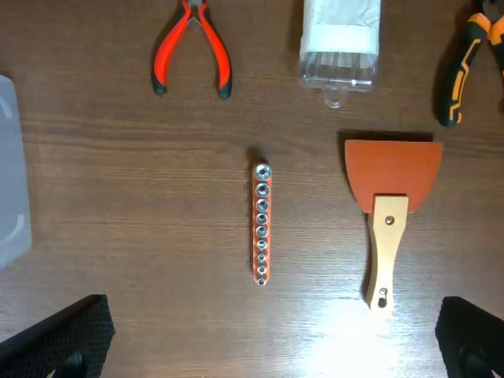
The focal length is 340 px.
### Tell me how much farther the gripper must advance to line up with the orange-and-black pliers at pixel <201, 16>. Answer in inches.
Approximately 10.3 in.

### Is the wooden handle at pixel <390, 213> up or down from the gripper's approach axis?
In the tool frame, the vertical direction toward the wooden handle at pixel <390, 213> is down.

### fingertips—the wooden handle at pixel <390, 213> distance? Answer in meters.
The fingertips are 0.268 m from the wooden handle at pixel <390, 213>.

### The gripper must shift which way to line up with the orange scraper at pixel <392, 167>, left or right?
Pretty sure it's right.

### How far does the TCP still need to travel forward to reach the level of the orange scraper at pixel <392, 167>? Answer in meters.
Roughly 0.238 m.

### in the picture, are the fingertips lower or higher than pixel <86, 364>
The fingertips are higher in the picture.

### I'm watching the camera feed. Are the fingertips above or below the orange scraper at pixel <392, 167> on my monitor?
In the 2D image, the fingertips are below the orange scraper at pixel <392, 167>.

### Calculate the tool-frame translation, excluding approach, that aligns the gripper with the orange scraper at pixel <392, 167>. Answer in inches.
To line the gripper up with the orange scraper at pixel <392, 167> in its own frame, it should move 4.6 in right and 1.9 in down.

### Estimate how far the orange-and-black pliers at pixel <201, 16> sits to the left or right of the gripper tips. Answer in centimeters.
Roughly 6.3 cm left.

